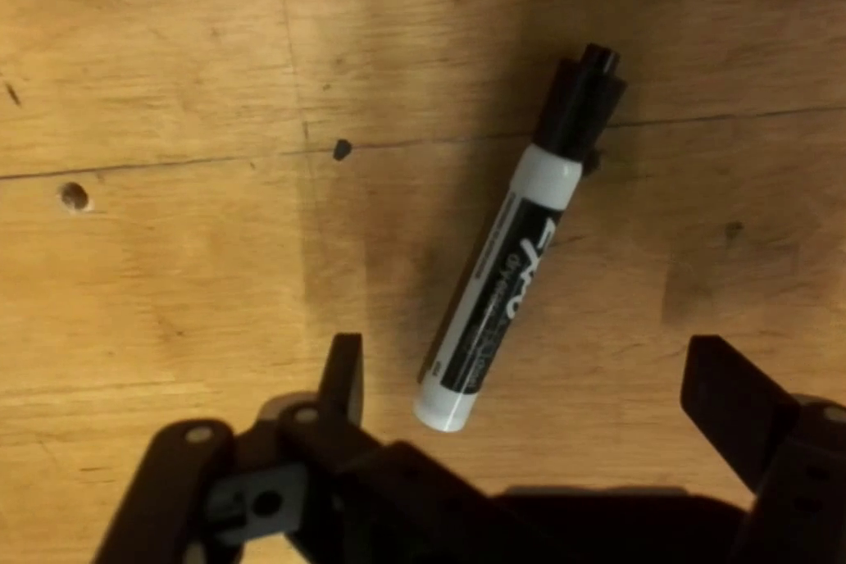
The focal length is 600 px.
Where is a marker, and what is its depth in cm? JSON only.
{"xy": [586, 89], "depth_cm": 15.3}
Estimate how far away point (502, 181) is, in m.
0.178
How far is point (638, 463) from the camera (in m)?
0.209
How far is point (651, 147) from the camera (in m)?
0.170
